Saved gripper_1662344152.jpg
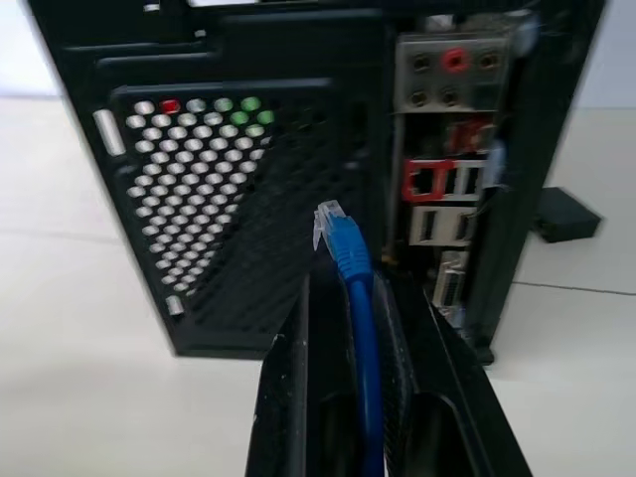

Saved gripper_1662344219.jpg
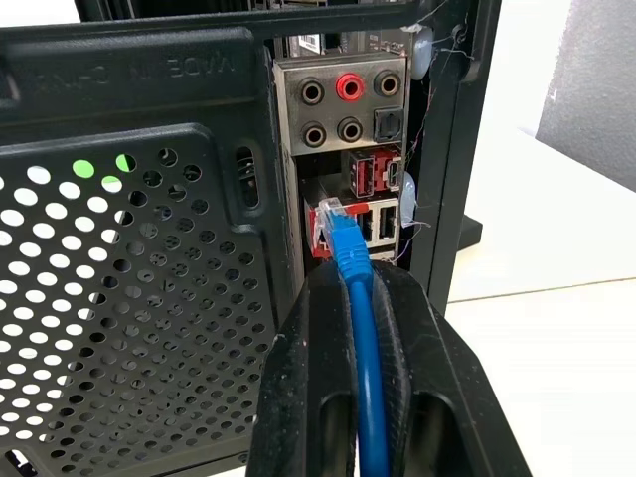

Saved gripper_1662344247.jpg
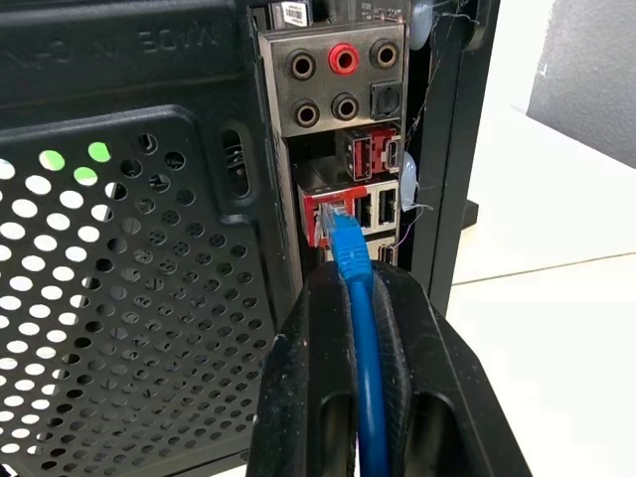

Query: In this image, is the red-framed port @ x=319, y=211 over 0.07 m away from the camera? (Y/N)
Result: Y
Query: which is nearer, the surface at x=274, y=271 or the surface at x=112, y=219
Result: the surface at x=112, y=219
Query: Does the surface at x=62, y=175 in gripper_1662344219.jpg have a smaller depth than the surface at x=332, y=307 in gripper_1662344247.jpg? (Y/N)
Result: N
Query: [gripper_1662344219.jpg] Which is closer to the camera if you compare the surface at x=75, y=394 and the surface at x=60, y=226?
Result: the surface at x=60, y=226
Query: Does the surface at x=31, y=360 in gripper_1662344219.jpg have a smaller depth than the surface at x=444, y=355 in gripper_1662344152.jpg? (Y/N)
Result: N
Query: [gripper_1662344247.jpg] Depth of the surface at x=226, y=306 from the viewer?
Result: approximately 0.128 m
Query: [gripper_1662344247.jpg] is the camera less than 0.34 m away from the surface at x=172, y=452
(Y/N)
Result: Y
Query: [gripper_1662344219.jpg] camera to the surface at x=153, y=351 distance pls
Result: approximately 0.137 m
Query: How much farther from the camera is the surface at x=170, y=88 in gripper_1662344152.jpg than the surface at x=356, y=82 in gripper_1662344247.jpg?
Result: 0.038 m
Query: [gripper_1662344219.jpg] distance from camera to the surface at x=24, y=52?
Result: approximately 0.084 m
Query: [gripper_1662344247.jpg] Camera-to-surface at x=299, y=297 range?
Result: approximately 0.078 m
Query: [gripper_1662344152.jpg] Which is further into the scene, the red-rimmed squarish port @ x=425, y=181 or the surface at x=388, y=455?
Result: the red-rimmed squarish port @ x=425, y=181
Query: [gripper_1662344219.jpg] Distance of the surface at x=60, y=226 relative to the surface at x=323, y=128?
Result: approximately 0.078 m
